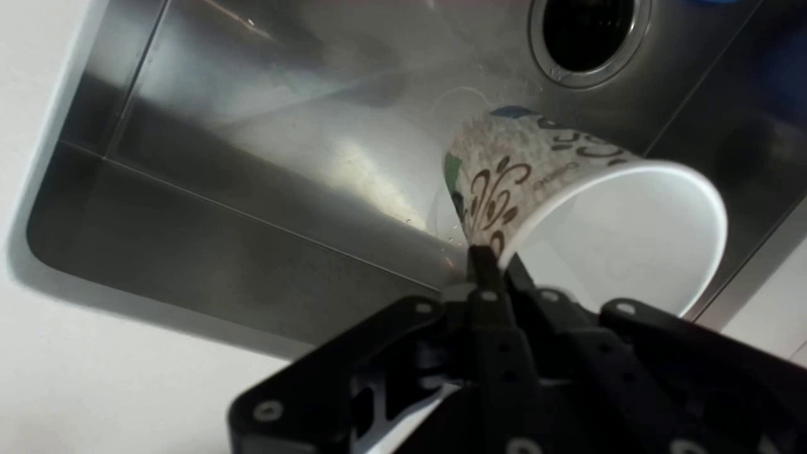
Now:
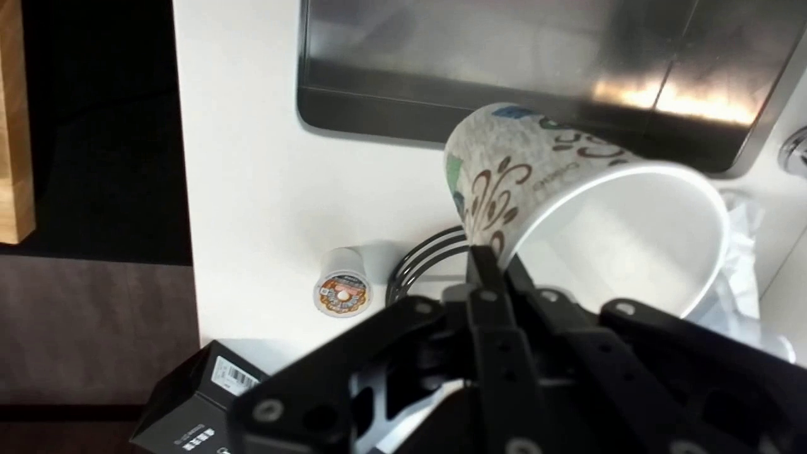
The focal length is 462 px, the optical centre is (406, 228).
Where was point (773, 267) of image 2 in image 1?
out of view
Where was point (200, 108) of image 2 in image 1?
out of view
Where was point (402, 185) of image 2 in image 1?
[186, 392]
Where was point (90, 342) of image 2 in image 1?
out of view
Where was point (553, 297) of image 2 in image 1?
on the gripper
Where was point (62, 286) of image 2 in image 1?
out of view
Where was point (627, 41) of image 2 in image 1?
hidden
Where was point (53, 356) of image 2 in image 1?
out of view
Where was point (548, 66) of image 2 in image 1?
[440, 231]
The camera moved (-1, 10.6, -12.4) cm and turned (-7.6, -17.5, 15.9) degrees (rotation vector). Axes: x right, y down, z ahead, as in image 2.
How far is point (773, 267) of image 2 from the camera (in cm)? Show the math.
Match in image 1: out of view, so can't triangulate
Depth by eye ≈ 49.1 cm
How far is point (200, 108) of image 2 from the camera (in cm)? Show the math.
Match in image 1: out of view, so can't triangulate
Depth by eye ≈ 34.4 cm
